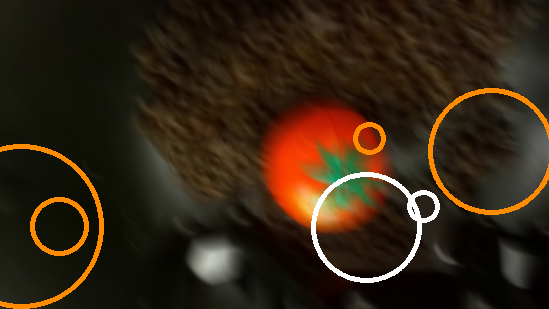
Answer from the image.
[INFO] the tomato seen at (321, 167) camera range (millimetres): 134
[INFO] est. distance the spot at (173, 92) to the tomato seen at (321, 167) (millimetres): 90
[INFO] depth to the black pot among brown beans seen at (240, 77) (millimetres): 159
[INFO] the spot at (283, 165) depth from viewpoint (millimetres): 140
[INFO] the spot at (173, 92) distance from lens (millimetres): 168
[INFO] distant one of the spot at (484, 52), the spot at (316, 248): spot at (316, 248)
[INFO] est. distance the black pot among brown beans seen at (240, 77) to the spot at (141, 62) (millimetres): 49
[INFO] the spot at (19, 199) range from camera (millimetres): 118
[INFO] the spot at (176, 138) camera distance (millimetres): 178
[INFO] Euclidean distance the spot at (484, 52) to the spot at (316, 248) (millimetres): 138
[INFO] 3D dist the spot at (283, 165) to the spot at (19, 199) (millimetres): 103
